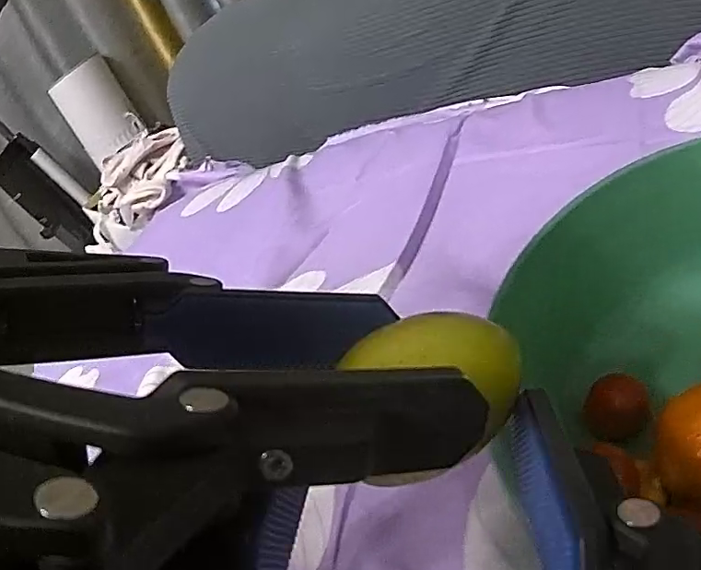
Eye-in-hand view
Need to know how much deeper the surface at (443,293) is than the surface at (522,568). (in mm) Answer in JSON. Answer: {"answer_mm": 151}
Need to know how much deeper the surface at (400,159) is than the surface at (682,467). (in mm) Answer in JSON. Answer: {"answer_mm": 361}
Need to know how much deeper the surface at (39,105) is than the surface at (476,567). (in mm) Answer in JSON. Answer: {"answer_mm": 1294}
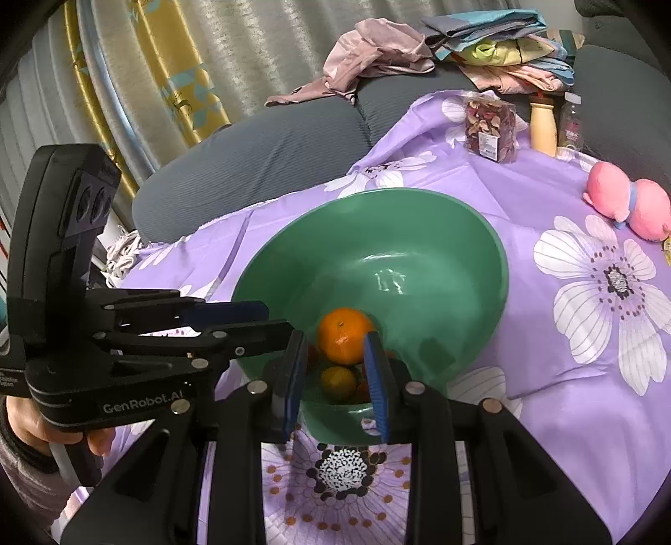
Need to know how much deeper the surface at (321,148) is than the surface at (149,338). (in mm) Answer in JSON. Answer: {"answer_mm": 433}
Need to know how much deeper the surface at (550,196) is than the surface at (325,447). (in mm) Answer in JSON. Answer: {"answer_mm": 128}
